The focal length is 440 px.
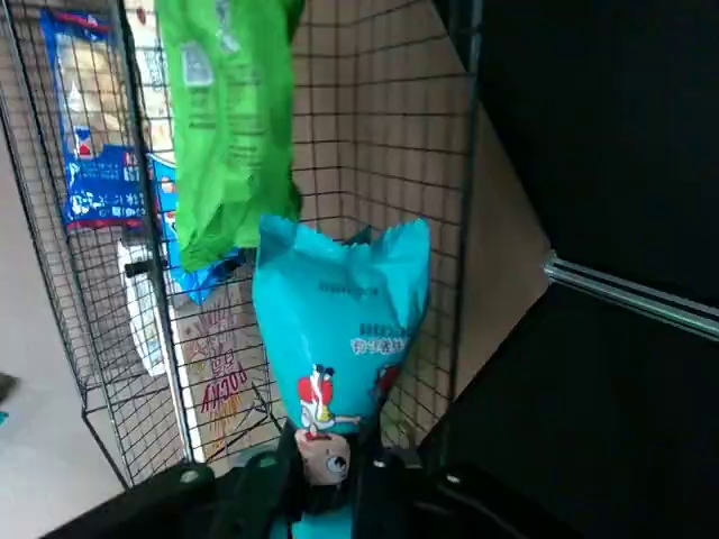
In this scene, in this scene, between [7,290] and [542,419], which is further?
[542,419]

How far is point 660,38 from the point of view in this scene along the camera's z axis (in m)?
0.43

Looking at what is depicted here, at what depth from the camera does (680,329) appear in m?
0.71

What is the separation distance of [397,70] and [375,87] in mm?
42

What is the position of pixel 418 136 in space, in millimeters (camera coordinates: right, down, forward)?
(86, -203, 654)

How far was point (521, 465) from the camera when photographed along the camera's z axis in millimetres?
746

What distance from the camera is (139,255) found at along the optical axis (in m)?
0.46

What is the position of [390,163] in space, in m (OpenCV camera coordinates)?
(0.043, -0.159, 0.642)

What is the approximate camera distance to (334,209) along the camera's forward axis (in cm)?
61.6

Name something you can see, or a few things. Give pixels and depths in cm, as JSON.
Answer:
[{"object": "green chips packet", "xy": [231, 112], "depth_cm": 15.2}, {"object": "teal chips packet", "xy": [336, 325], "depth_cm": 12.2}]

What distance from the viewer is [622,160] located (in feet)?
1.94

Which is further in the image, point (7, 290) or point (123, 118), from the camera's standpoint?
point (7, 290)

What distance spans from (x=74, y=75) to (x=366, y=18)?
0.35m

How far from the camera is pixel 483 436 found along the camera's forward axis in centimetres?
81.3

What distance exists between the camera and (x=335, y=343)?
121 mm

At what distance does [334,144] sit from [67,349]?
410mm

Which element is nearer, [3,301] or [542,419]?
[3,301]
